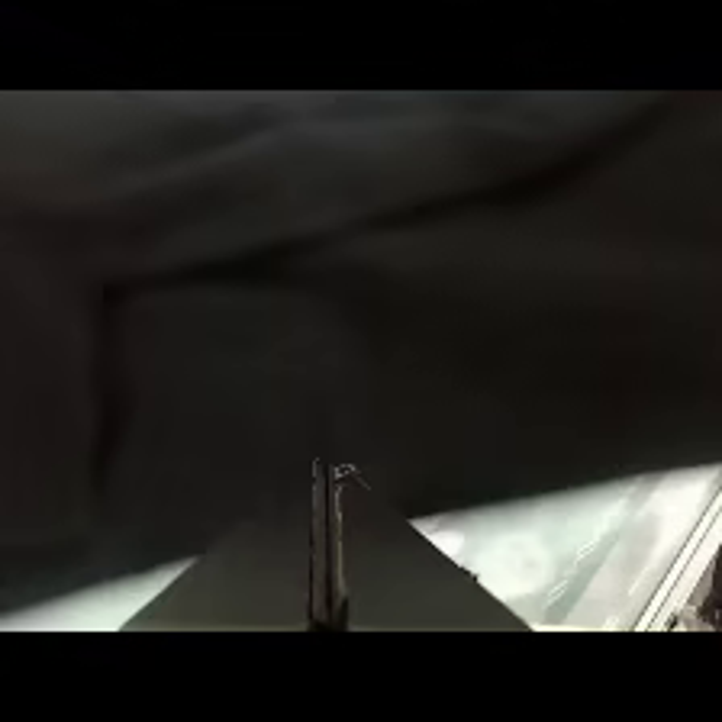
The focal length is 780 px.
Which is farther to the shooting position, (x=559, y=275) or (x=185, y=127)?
(x=559, y=275)

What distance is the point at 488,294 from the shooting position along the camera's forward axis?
38.8 centimetres

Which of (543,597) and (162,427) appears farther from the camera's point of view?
(543,597)

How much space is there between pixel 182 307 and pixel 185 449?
0.176 ft

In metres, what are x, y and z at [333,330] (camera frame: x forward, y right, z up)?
(0.335, -0.001, 0.019)

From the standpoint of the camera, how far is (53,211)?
0.858 feet

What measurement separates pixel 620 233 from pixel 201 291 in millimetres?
261

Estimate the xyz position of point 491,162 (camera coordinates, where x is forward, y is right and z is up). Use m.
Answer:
(0.388, 0.078, 0.106)

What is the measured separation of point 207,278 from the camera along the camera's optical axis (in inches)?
11.71

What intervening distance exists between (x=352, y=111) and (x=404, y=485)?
170 millimetres

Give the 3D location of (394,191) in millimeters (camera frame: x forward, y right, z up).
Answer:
(352, 27, 83)

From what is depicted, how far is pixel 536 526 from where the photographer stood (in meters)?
0.421

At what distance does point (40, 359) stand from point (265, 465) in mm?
99

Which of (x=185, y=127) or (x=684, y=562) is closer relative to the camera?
(x=185, y=127)

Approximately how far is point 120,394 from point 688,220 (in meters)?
0.350

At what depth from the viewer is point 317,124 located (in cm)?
32.7

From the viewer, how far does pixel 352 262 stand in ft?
1.114

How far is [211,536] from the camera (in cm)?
30.0

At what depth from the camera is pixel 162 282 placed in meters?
0.286

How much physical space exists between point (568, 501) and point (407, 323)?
0.516 feet

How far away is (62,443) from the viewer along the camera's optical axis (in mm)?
265
